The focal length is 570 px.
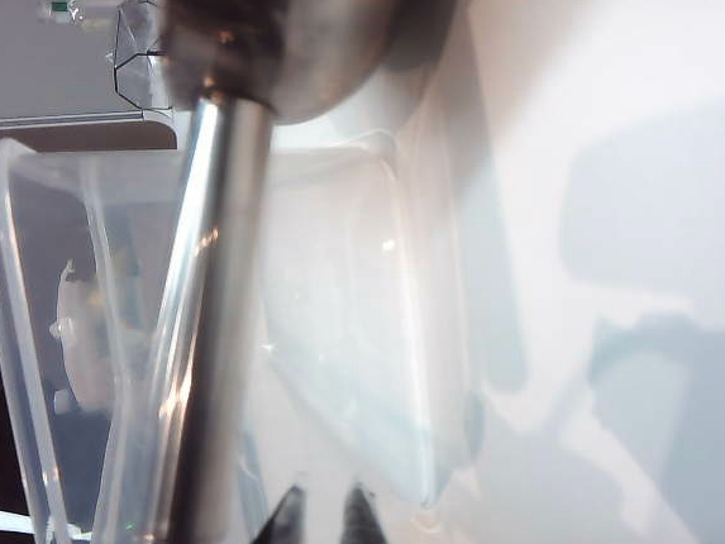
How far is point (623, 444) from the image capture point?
0.101m

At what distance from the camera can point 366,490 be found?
0.256 m

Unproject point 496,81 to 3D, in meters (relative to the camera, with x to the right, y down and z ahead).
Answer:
(0.028, -0.040, 0.122)

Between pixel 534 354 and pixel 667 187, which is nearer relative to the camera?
pixel 667 187

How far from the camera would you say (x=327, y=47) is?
120mm

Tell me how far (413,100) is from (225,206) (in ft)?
0.206

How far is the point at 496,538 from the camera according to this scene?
0.150 m

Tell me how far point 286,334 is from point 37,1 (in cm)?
117.0

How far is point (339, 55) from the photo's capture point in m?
0.124

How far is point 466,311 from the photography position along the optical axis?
0.148 m

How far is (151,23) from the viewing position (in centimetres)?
61.2

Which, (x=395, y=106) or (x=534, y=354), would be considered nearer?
(x=534, y=354)

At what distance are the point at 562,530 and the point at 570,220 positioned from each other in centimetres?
6.7

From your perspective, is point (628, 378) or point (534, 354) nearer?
point (628, 378)

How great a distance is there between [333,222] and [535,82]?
14.2cm

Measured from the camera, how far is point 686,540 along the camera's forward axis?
0.091 meters

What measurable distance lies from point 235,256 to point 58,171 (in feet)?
0.176

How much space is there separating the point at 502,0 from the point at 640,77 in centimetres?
4.1

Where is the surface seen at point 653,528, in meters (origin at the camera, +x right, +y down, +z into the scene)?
(0.050, 0.044, 0.097)

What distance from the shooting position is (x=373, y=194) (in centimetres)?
19.6

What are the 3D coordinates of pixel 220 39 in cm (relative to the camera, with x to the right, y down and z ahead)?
(-2.8, -4.6, 11.4)

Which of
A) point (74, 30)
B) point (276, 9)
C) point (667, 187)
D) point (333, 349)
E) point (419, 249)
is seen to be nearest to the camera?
point (667, 187)

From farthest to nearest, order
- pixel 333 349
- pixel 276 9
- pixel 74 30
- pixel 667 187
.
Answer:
pixel 74 30 > pixel 333 349 > pixel 276 9 > pixel 667 187
